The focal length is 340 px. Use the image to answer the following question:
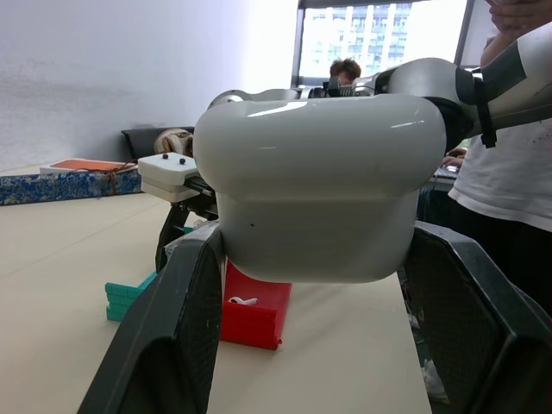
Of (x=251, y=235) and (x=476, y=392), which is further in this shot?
(x=251, y=235)

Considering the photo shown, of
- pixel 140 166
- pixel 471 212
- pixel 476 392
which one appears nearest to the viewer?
pixel 476 392

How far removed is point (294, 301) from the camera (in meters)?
0.350

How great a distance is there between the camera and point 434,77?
290 millimetres

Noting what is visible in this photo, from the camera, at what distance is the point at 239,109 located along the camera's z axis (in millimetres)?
76

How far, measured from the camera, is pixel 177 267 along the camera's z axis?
7.2 cm

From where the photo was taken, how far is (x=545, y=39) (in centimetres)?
26.8

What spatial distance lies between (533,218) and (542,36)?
765mm

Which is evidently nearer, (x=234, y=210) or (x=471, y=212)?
(x=234, y=210)

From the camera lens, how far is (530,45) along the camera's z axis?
0.898ft

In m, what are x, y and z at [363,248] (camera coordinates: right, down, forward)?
(0.023, 0.010, 0.086)

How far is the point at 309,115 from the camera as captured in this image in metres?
0.072

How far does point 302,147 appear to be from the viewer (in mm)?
72

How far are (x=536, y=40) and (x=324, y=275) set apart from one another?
0.311m

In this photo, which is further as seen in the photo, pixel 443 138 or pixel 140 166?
pixel 140 166

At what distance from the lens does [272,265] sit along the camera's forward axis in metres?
0.093

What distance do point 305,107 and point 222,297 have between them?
0.175 feet

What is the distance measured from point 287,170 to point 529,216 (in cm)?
103.6

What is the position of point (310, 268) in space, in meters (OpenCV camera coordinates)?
(0.010, 0.016, 0.092)

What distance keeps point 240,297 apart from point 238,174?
0.908 feet

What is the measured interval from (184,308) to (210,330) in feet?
0.061

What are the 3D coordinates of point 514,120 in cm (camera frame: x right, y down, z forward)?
(21.6, -8.0, 30.0)

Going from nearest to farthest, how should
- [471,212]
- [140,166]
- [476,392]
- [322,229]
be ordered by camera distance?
[476,392] → [322,229] → [140,166] → [471,212]
